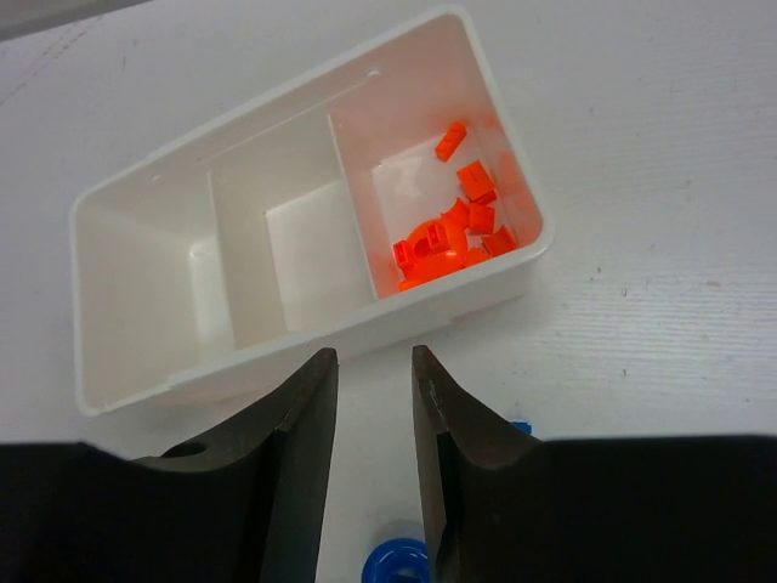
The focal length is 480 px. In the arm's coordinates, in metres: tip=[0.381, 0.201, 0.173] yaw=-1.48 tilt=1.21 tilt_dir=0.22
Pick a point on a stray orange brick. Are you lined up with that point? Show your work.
Stray orange brick: at (457, 132)
Where the gripper would land if it went straight down: (468, 399)
Gap right in the picture: about 0.007 m, ignoring height (the point only appears left of the landing spot because of the viewpoint)
Gap up in the picture: about 0.167 m
Picture right, in the arm's axes = (cos(yaw), sin(yaw)) = (cos(-1.48), sin(-1.48)) = (0.091, -0.996)
Picture up, in the arm's axes = (-sin(yaw), cos(yaw)) = (0.996, 0.091)
Move = gap right * picture right + gap up * picture up = 0.007 * (0.091, -0.996) + 0.167 * (0.996, 0.091) = (0.167, 0.008) m
Goal = tip + move = (0.381, 0.201) + (0.167, 0.008) = (0.548, 0.209) m
Distance to move = sqrt(0.167^2 + 0.008^2) = 0.167 m
Lined up (within 0.02 m)? 0.167 >= 0.02, so no
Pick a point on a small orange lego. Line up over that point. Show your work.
Small orange lego: at (478, 187)
Where the gripper would land if it went straight down: (468, 399)
Gap right in the picture: about 0.019 m
Gap up in the picture: about 0.122 m
Picture right, in the arm's axes = (cos(yaw), sin(yaw)) = (cos(-1.48), sin(-1.48)) = (0.091, -0.996)
Picture up, in the arm's axes = (-sin(yaw), cos(yaw)) = (0.996, 0.091)
Move = gap right * picture right + gap up * picture up = 0.019 * (0.091, -0.996) + 0.122 * (0.996, 0.091) = (0.123, -0.008) m
Goal = tip + move = (0.381, 0.201) + (0.123, -0.008) = (0.504, 0.193) m
Distance to move = sqrt(0.123^2 + (-0.008)^2) = 0.123 m
Lined up before moving (within 0.02 m)? 0.123 >= 0.02, so no
